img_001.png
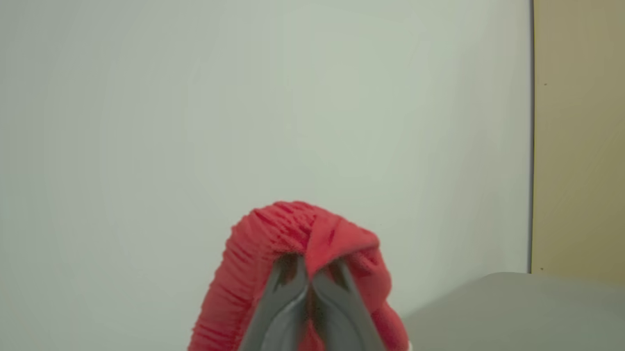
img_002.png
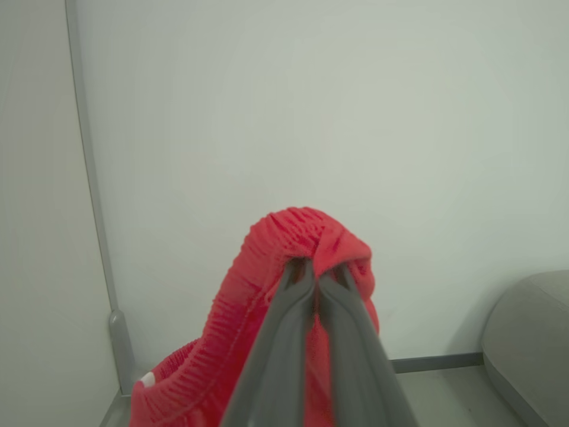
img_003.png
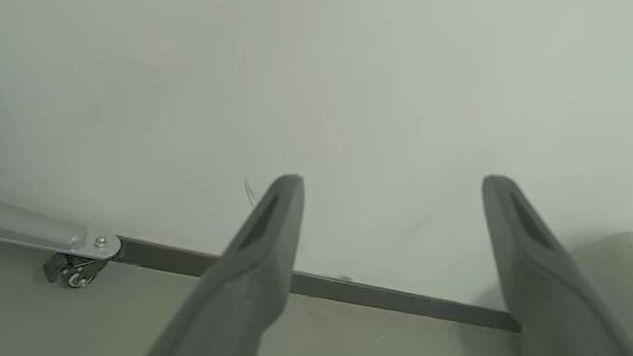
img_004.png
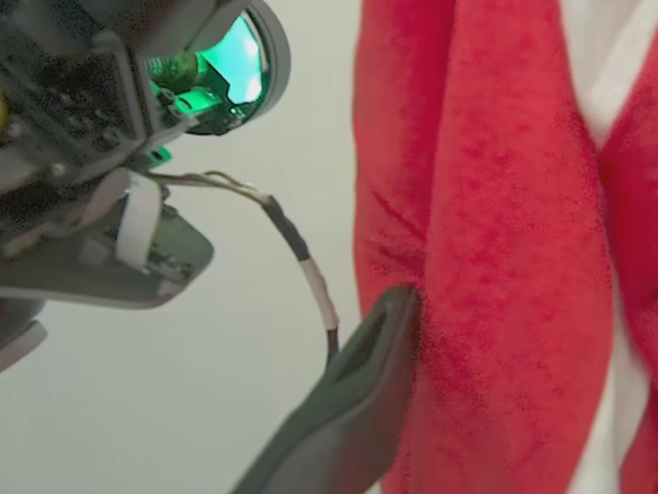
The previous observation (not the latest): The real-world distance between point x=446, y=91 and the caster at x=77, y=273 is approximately 52.5 cm.
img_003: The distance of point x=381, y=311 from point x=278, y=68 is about 46.8 cm.
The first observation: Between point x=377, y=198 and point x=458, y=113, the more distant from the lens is point x=458, y=113.
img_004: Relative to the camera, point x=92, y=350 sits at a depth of 61.9 cm.
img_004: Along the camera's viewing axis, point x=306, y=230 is 64.5 cm out.
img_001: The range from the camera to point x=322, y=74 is 73.9 cm.
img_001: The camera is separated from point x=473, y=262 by 112.7 cm.
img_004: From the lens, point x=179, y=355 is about 62.1 cm away.
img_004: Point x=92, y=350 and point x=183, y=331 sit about 7.5 cm from each other.
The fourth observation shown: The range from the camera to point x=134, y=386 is 62.4 cm.
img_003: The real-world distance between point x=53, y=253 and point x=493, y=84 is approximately 63.2 cm.
